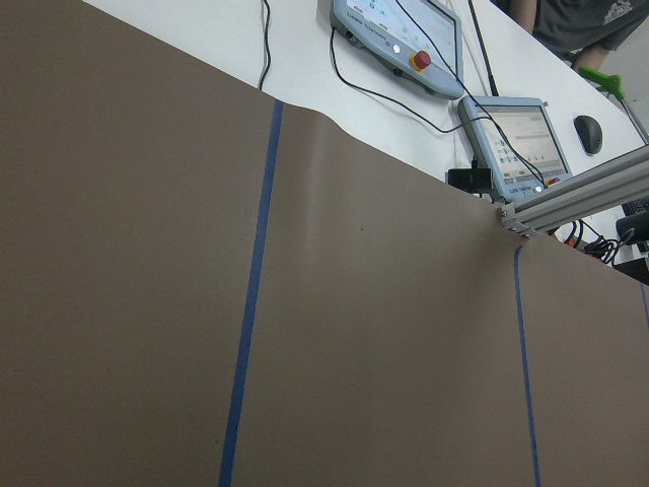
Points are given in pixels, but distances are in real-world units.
Question: I'm wondering how far point (x=578, y=85) is from point (x=498, y=16).
Answer: 13.7 inches

Question: Which object has the greater depth, point (x=394, y=134) or point (x=578, y=85)?
Answer: point (x=578, y=85)

Question: what depth is point (x=31, y=105) at
Answer: 14.2 inches

Question: Now determine: point (x=194, y=278) or point (x=547, y=53), which is farther from the camera?
Answer: point (x=547, y=53)

